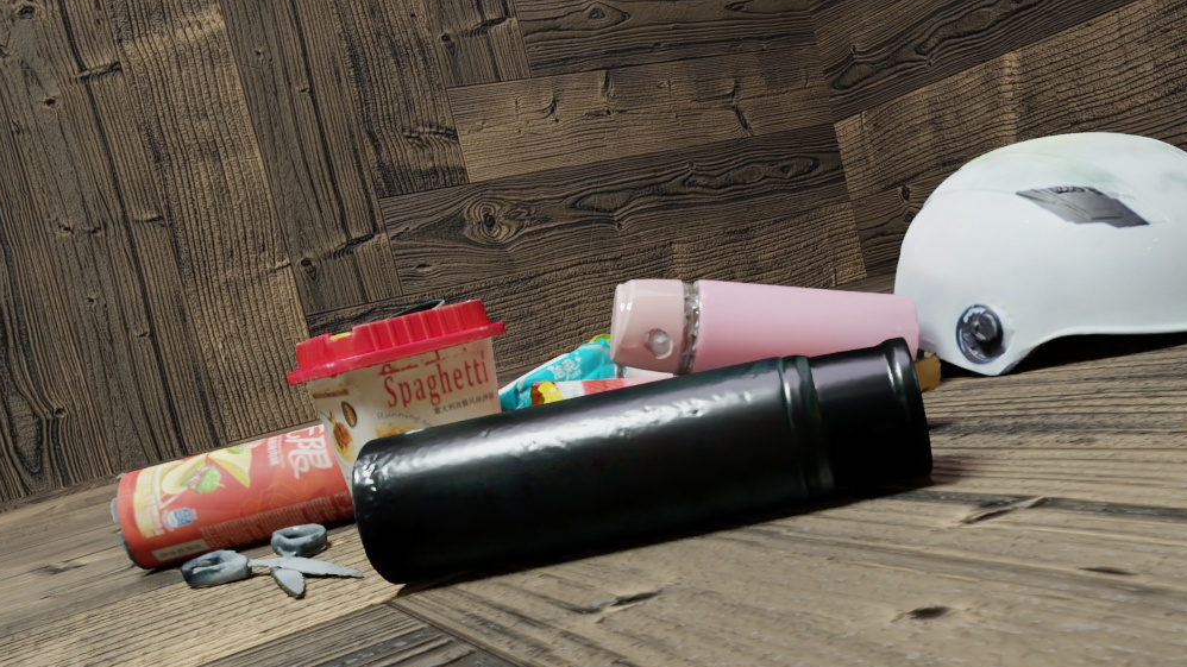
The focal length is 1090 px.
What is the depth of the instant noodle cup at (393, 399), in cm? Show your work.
Edge pixels: (319, 415), (505, 327)
Actual span across the line of sight ≈ 12.4 cm
Apparent span = √((505 − 319)² + (415 − 327)²) = 206 px
Distance from the camera = focal length × actual span ÷ apparent span = 1090 × 12.4 ÷ 206 = 65.6 cm
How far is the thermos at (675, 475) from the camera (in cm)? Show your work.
Edge pixels: (353, 516), (924, 402)
Actual span across the line of sight ≈ 26.0 cm
Apparent span = √((924 − 353)² + (516 − 402)²) = 582 px
Distance from the camera = focal length × actual span ÷ apparent span = 1090 × 26.0 ÷ 582 = 48.7 cm
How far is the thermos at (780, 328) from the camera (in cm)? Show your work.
Edge pixels: (611, 326), (919, 326)
Actual span across the line of sight ≈ 20.6 cm
Apparent span = 919 − 611 = 308 px
Distance from the camera = focal length × actual span ÷ apparent span = 1090 × 20.6 ÷ 308 = 72.9 cm
